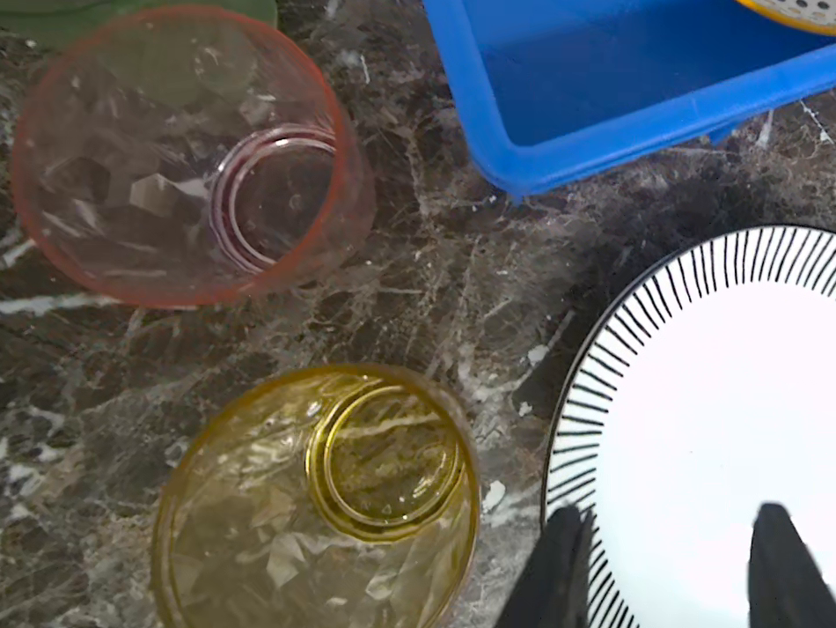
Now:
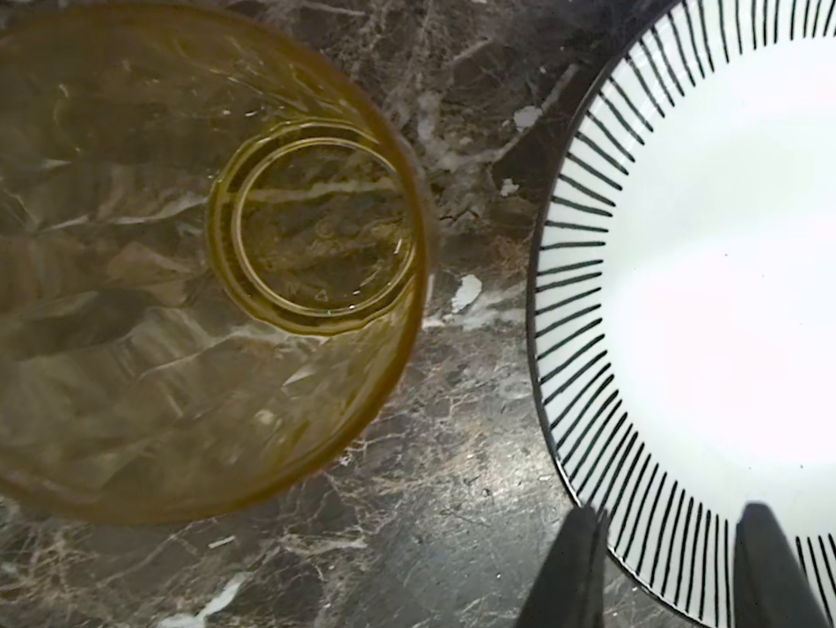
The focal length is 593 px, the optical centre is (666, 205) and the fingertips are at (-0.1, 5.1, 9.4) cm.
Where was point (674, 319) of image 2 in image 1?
[654, 508]
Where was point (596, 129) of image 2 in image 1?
[585, 376]
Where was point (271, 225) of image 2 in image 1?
[351, 455]
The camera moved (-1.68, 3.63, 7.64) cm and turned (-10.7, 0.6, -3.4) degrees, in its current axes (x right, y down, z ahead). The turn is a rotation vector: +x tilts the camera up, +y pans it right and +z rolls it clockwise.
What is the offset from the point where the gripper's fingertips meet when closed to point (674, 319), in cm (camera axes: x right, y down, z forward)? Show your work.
Match in image 1: (654, 508)
Lens distortion: small, but non-square pixels can throw off triangulation
Estimated depth ≈ 19.4 cm
Right of the camera ≈ 0.3 cm
Down from the camera ≈ 3.5 cm
From the fingertips = (right, down, depth) - fingertips = (0.3, 3.5, 19.4) - (-0.1, 5.1, 9.4) = (0.4, -1.6, 10.0) cm
Between the fingers? no
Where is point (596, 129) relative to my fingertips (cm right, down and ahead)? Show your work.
Match in image 1: (585, 376)
Lens distortion: small, but non-square pixels can throw off triangulation
Estimated depth ≈ 16.1 cm
Right of the camera ≈ -1.9 cm
Down from the camera ≈ -1.9 cm
From the fingertips = (right, down, depth) - fingertips = (-1.9, -1.9, 16.1) - (-0.1, 5.1, 9.4) = (-1.8, -7.0, 6.7) cm
Between the fingers? no
